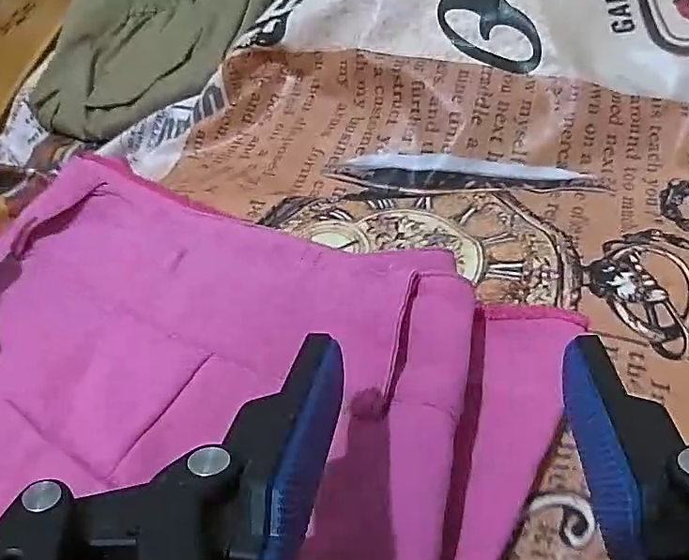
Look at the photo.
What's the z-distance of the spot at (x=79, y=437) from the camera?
The camera is 14.2 cm from the spot at (x=79, y=437).

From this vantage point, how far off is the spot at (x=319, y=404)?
Estimated at 9.6 cm.

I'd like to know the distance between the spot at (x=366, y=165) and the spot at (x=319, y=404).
That's roughly 20.0 cm.

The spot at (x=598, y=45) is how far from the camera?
Depth: 25.7 cm.

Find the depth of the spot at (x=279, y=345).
About 15.9 cm from the camera.

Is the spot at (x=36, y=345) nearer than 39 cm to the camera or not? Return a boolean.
True

